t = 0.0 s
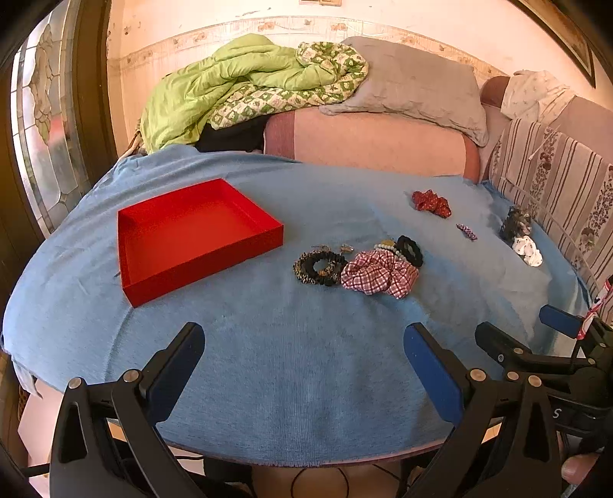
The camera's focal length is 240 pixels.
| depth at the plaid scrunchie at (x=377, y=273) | 269 millimetres. |
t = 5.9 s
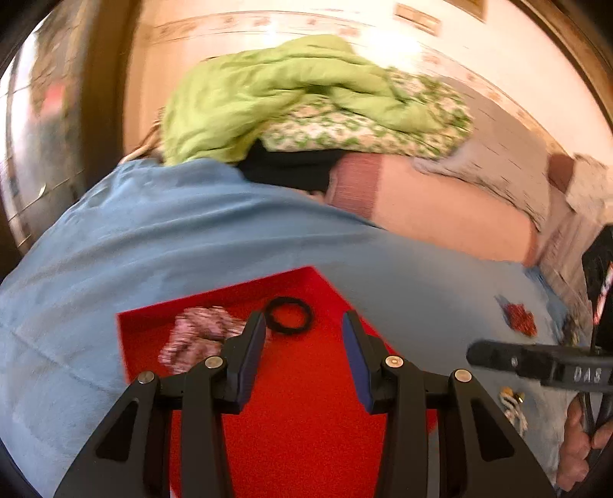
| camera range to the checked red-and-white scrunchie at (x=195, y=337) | 177 millimetres. |
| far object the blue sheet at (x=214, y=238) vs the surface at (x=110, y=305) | The blue sheet at (x=214, y=238). |
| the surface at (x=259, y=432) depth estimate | 153 millimetres. |
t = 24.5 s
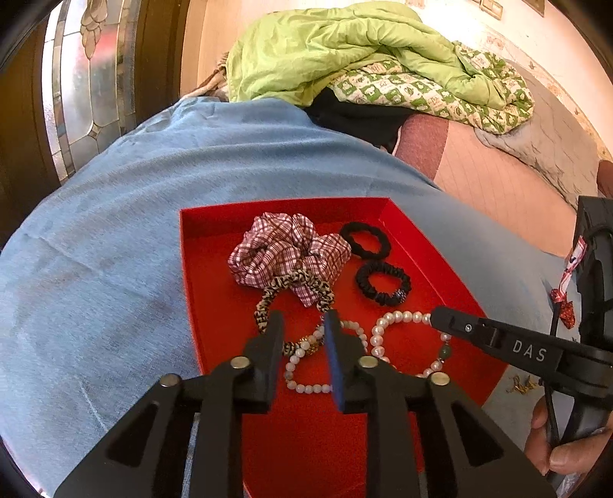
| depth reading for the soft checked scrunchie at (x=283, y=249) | 174 millimetres. |
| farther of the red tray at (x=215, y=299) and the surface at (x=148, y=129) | The surface at (x=148, y=129). |
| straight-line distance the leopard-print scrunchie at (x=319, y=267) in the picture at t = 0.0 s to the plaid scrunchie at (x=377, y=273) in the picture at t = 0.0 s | 85 millimetres. |
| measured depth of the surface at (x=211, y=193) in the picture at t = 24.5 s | 241 millimetres. |
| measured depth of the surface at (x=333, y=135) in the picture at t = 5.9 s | 488 millimetres. |
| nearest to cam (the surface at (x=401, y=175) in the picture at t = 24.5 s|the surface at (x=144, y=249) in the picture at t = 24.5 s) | The surface at (x=144, y=249) in the picture at t = 24.5 s. |
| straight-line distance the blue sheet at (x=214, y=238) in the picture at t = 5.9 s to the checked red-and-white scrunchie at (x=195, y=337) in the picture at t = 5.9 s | 192 millimetres. |
